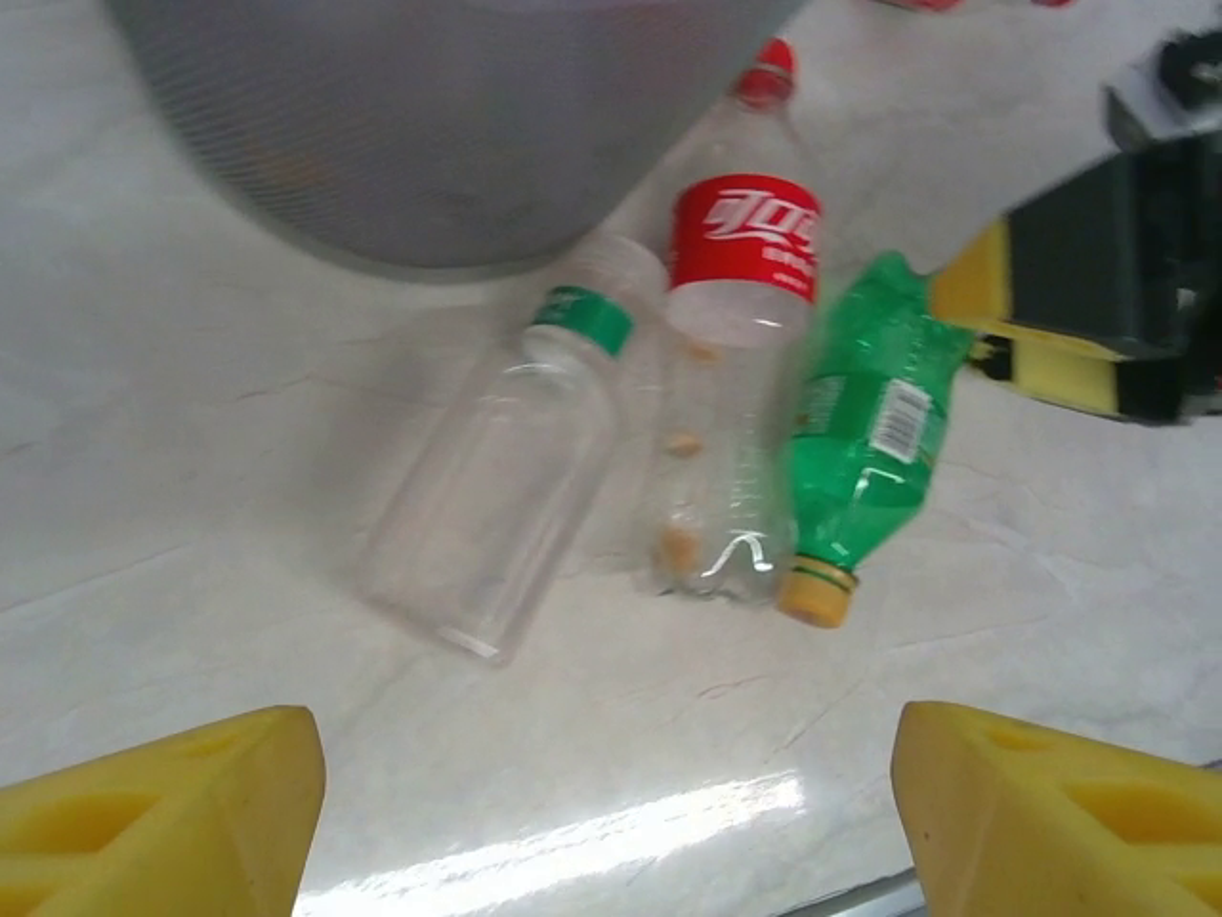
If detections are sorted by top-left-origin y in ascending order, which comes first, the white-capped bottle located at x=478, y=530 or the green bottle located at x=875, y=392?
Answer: The green bottle.
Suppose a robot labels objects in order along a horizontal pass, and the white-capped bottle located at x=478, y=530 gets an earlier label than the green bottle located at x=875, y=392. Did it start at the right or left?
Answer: Left.
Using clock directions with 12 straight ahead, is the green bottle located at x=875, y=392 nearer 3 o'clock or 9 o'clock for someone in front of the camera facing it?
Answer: 9 o'clock.
